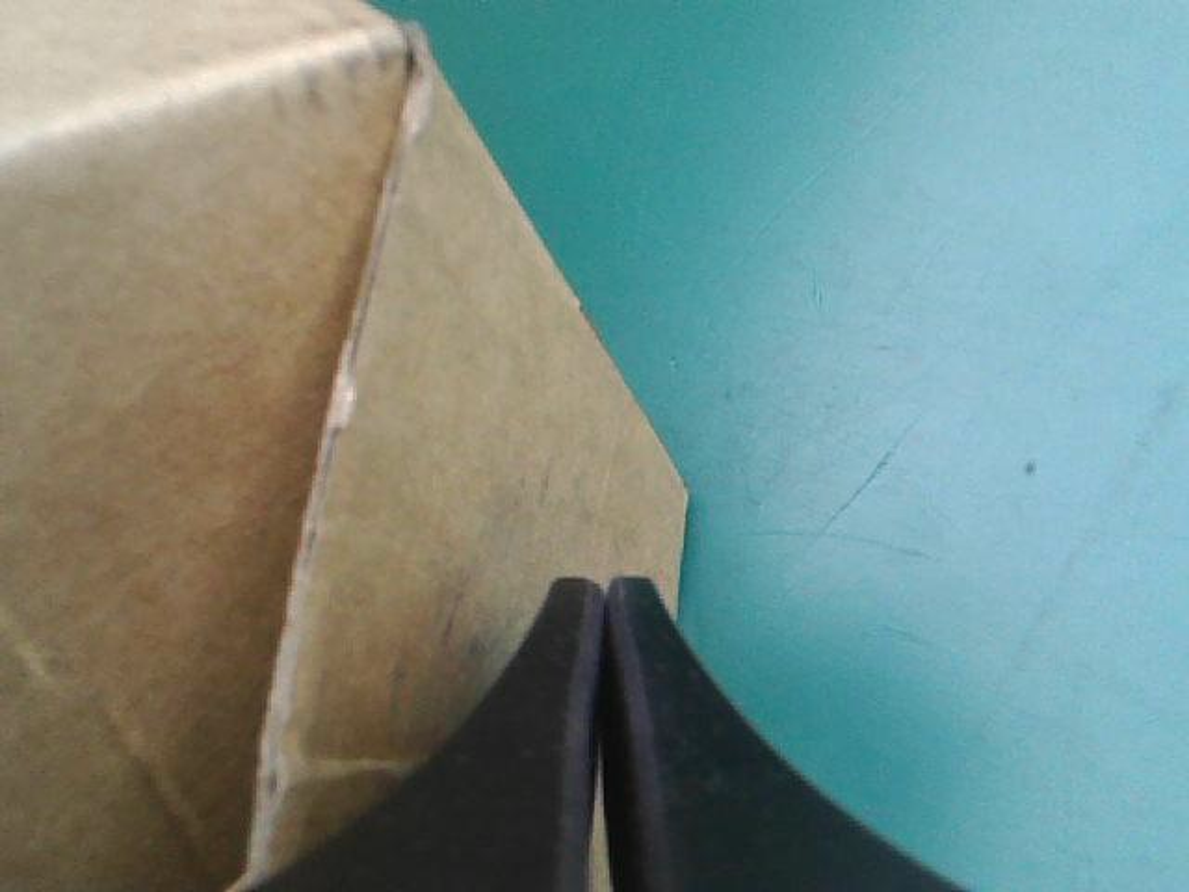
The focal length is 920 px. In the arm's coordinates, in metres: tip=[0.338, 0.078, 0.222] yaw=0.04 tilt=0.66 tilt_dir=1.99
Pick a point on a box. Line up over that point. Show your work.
Box: pixel (320, 419)
Going straight down, the gripper lands at: (734, 641)
Gap right in the picture ~ -0.021 m
Gap up in the picture ~ 0.023 m
Picture right, in the arm's axes = (cos(yaw), sin(yaw)) = (cos(0.04), sin(0.04)) = (0.999, 0.040)
Picture up, in the arm's axes = (-sin(yaw), cos(yaw)) = (-0.040, 0.999)
Move = gap right * picture right + gap up * picture up = -0.021 * (0.999, 0.040) + 0.023 * (-0.040, 0.999) = (-0.022, 0.022) m
Target = tip + move = (0.338, 0.078) + (-0.022, 0.022) = (0.316, 0.100) m
Distance to move = sqrt((-0.022)**2 + 0.022**2) = 0.031 m
Lined up already (within 0.02 m)? 0.031 >= 0.02, so no
